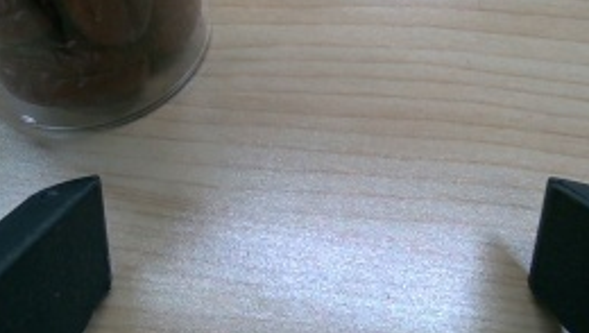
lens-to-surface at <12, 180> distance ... 4.7 in
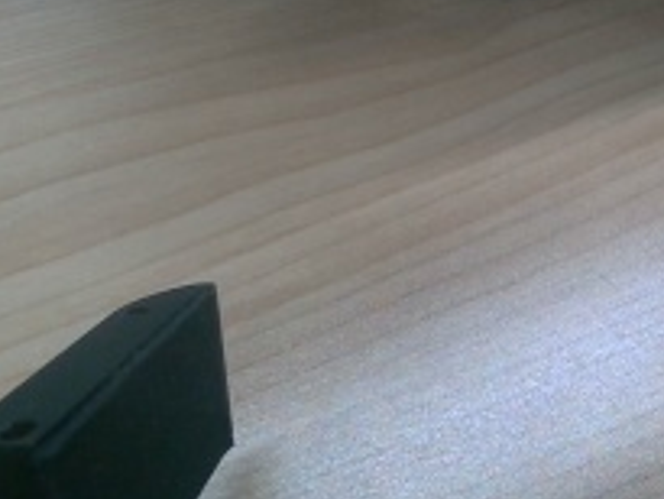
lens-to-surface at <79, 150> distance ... 8.1 in
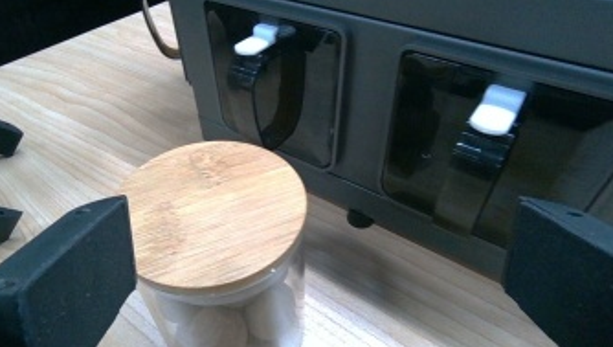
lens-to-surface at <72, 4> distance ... 39.3 in
